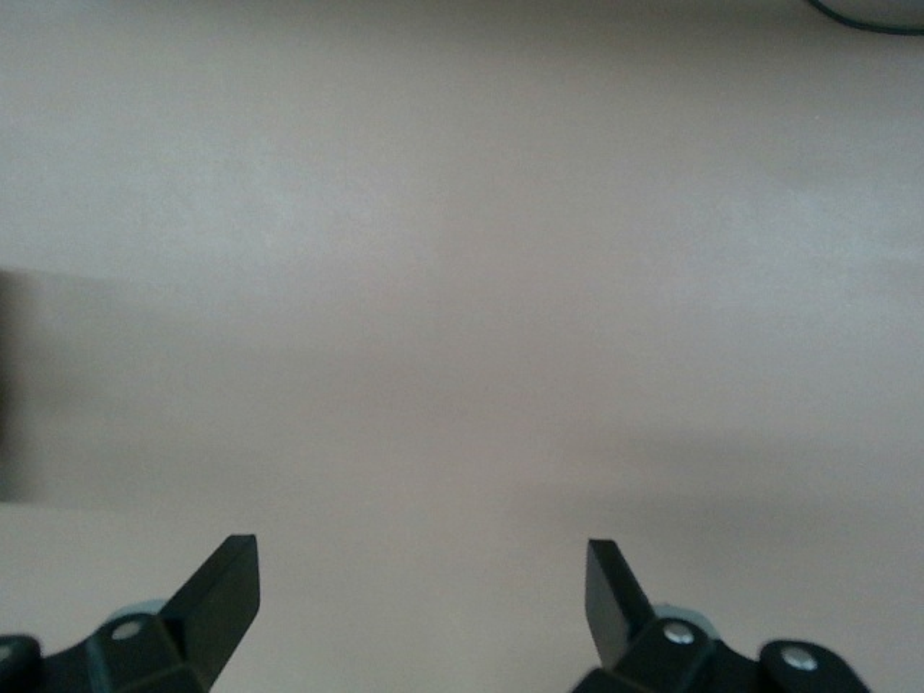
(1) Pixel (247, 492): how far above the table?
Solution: 0.0 centimetres
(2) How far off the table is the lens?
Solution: 58.0 centimetres
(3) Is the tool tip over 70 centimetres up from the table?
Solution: No
